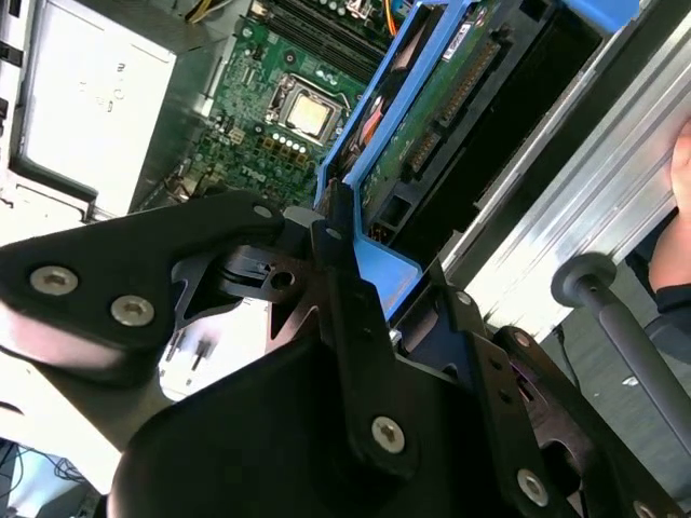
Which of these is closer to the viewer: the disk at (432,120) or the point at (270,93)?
the disk at (432,120)

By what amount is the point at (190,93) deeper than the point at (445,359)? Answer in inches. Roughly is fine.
10 in

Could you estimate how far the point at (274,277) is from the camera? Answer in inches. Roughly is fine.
4 in

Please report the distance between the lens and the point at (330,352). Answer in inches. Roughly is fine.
3 in

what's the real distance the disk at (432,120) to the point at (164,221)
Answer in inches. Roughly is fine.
3 in

